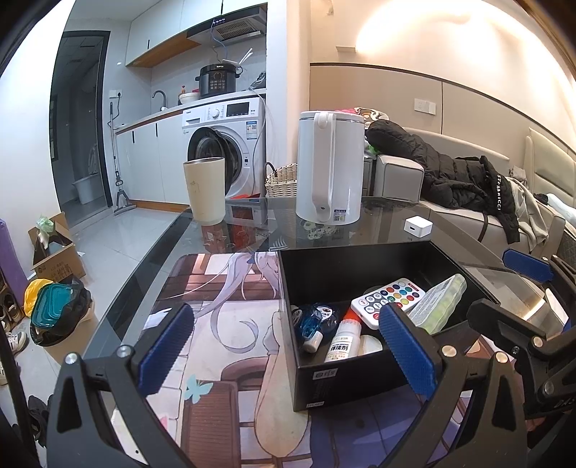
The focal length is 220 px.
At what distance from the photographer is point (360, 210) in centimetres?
51.4

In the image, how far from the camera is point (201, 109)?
1.16 metres

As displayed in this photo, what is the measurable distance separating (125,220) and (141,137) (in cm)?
77.7

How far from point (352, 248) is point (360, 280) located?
42mm

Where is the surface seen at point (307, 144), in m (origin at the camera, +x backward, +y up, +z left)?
(-0.377, 0.173, -0.038)

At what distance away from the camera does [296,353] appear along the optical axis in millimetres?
101

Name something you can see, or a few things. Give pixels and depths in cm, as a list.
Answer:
- white bottle (342,342): 16.3 cm
- black box (360,374): 10.6 cm
- cream tumbler (204,191): 39.0 cm
- mat (230,324): 20.6 cm

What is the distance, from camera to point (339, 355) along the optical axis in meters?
0.15

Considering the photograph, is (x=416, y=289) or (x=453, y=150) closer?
(x=416, y=289)

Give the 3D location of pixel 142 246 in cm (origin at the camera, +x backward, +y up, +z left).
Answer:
(-126.7, -4.7, 97.5)

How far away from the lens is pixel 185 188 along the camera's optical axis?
158.5 centimetres

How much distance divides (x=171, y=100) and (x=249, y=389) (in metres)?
2.54

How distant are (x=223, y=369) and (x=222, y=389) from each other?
0.065 ft

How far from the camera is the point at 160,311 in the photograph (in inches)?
8.37

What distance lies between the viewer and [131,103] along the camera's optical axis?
63.95 inches

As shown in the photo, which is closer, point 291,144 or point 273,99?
point 273,99

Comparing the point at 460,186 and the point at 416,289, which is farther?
the point at 460,186

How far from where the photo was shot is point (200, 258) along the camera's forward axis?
31.5 cm
